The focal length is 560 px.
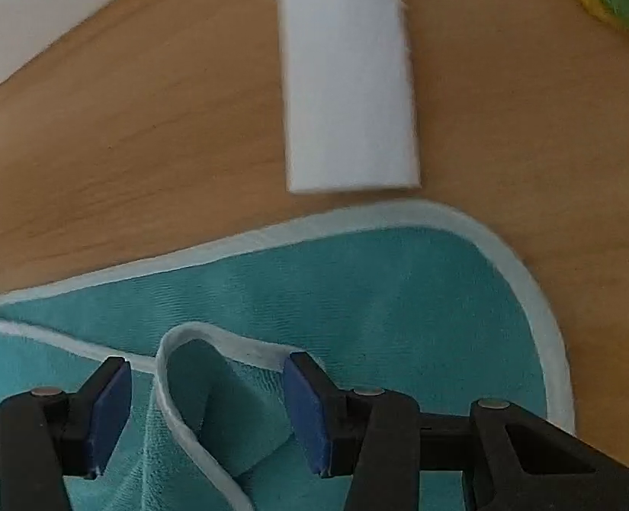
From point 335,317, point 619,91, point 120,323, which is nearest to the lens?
point 619,91

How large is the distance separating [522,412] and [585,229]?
67mm

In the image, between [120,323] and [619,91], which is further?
[120,323]

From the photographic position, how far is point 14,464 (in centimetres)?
6.4

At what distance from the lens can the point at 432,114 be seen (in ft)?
0.521

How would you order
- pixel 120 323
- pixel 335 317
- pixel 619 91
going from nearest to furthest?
pixel 619 91
pixel 335 317
pixel 120 323

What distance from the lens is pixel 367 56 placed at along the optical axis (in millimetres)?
152

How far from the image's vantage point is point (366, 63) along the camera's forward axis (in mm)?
152

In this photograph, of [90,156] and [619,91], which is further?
[90,156]

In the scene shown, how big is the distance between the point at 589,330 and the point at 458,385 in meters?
0.041

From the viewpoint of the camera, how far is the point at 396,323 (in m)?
0.167

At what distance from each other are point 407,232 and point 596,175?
58 mm

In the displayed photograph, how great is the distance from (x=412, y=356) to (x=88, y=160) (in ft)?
0.593

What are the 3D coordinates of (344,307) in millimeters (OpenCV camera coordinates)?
(9, 16, 176)

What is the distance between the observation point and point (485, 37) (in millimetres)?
149

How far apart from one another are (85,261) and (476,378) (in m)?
0.188

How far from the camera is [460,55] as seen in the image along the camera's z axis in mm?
153

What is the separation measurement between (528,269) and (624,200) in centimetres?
3.3

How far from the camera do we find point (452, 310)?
0.517ft

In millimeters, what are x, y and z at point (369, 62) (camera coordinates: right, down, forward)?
(17, -53, 152)

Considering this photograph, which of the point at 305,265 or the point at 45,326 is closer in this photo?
the point at 305,265

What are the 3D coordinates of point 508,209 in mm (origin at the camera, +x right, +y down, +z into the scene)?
(54, -12, 149)

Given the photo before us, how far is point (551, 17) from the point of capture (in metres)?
0.138
